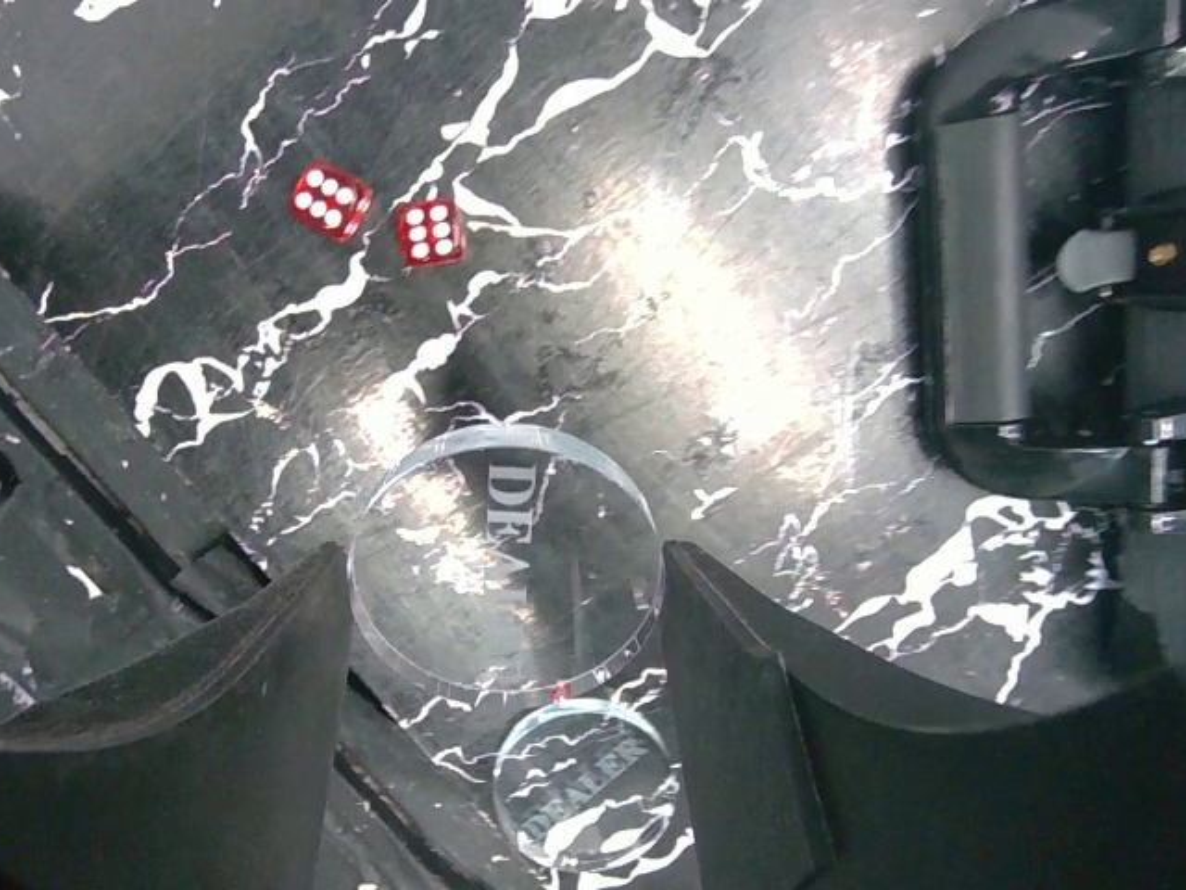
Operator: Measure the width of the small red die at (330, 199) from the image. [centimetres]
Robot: roughly 2.1 centimetres
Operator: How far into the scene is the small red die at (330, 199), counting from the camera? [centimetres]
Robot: Somewhere near 22.7 centimetres.
